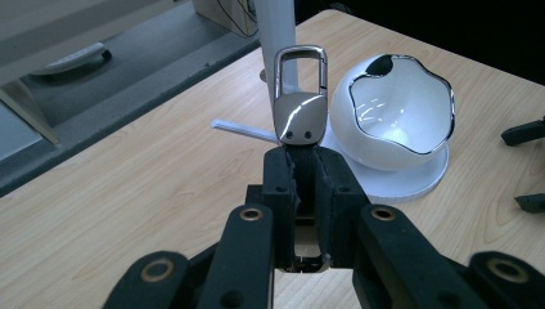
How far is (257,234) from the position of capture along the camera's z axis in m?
0.065

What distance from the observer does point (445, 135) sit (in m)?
0.291

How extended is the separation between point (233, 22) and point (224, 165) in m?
1.613

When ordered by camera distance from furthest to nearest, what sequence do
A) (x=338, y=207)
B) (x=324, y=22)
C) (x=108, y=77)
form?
1. (x=108, y=77)
2. (x=324, y=22)
3. (x=338, y=207)

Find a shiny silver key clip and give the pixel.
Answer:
(300, 97)

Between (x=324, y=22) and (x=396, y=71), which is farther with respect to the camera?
(x=324, y=22)

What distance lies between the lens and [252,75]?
0.498 m

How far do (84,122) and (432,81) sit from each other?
1.541 metres

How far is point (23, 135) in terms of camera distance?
1.182 meters

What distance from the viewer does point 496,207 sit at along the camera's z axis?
0.310 m

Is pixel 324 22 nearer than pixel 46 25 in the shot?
Yes

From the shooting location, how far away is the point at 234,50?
1655 mm

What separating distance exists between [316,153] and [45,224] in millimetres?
400

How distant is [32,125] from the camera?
1186 millimetres

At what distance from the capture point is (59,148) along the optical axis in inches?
50.44

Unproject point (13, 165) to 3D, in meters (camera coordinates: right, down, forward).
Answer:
(-1.111, 0.046, 1.187)

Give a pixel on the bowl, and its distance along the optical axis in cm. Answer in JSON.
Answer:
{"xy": [397, 110], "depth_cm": 36.3}

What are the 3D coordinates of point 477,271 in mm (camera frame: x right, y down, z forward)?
(41, 23, 56)

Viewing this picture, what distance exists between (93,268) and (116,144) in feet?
0.609
